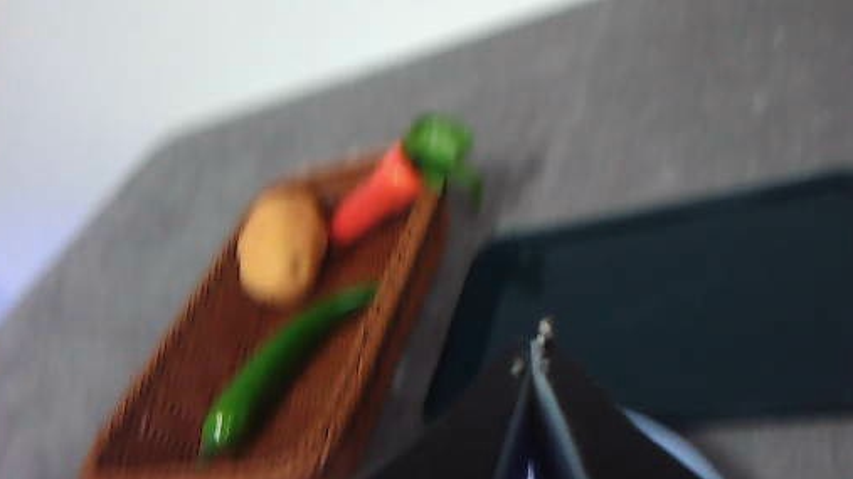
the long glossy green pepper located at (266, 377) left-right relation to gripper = left
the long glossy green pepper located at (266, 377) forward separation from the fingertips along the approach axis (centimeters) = 29
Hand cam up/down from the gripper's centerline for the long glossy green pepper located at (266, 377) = down
